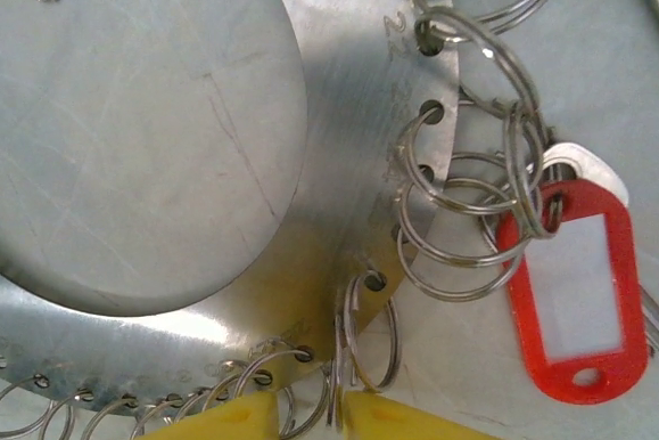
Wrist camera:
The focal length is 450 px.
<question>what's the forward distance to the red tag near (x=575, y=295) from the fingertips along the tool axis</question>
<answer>0.008 metres</answer>
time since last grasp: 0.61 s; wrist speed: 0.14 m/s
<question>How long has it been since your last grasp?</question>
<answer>0.61 s</answer>
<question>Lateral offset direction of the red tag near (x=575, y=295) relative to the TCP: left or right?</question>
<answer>right</answer>
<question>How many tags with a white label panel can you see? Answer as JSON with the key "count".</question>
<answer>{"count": 1}</answer>
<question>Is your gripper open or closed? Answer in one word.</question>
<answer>Open</answer>
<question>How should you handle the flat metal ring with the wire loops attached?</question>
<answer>Lift gently without snagging the loops</answer>
